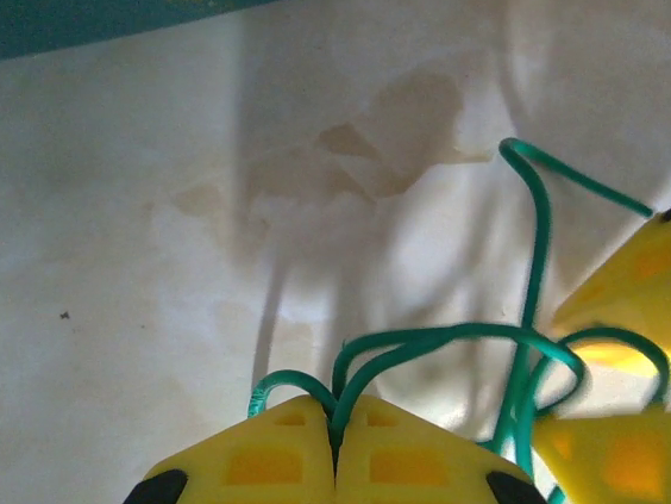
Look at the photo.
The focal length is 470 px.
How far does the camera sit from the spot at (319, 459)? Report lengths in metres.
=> 0.067m
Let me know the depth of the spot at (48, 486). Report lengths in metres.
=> 0.095m
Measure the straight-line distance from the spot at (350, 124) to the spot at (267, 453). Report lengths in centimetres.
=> 7.5cm
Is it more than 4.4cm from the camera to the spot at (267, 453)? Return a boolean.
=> true
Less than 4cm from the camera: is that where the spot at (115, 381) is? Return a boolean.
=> false
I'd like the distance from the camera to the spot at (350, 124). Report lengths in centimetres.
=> 11.3cm
